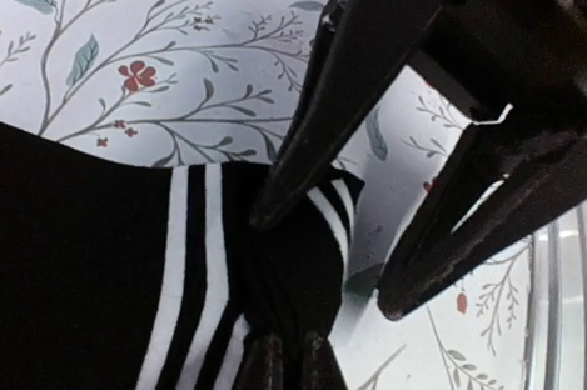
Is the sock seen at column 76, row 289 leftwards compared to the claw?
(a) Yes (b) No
(a)

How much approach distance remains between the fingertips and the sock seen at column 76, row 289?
0.5 centimetres

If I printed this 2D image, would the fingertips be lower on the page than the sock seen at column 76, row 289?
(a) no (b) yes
(b)

